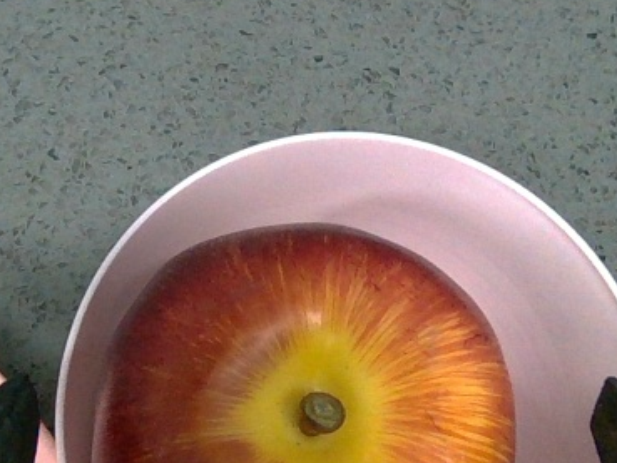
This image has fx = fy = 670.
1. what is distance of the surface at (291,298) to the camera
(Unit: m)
0.102 m, roughly.
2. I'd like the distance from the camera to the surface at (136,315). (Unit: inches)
Its depth is about 4.2 in.
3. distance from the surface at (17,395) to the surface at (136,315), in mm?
Close to 25 mm.
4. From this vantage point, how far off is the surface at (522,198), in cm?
Around 13.3 cm.
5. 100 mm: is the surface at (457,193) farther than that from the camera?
Yep
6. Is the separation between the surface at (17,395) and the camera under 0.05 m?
Nope
